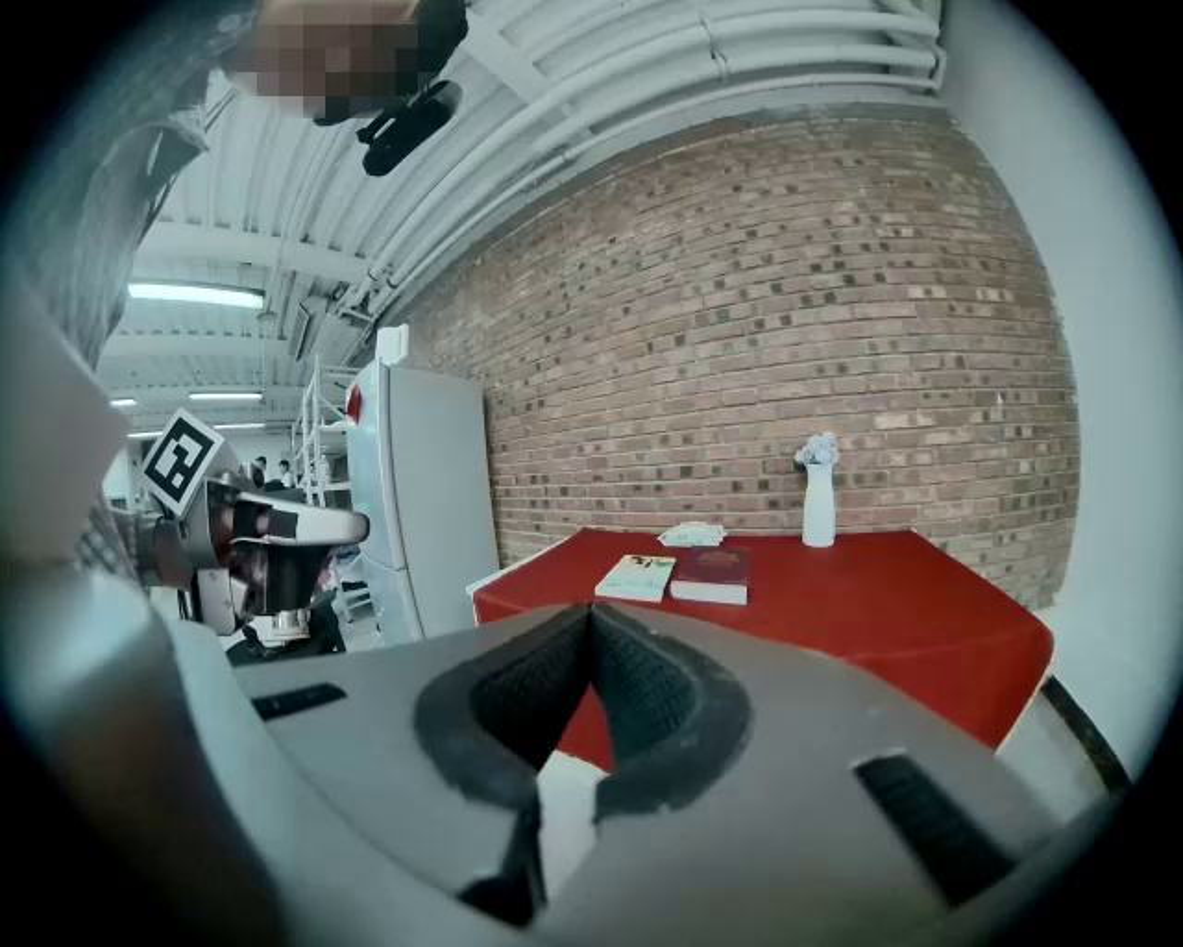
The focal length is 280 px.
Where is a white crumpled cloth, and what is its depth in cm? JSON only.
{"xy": [694, 535], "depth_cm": 81.7}
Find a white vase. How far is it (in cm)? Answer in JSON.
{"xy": [817, 491], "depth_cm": 65.8}
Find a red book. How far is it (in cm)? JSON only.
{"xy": [714, 578], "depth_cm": 51.7}
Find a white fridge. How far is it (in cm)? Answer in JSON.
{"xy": [435, 500], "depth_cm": 111.1}
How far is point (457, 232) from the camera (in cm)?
127.7
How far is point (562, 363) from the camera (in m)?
1.18
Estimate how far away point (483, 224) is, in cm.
134.1
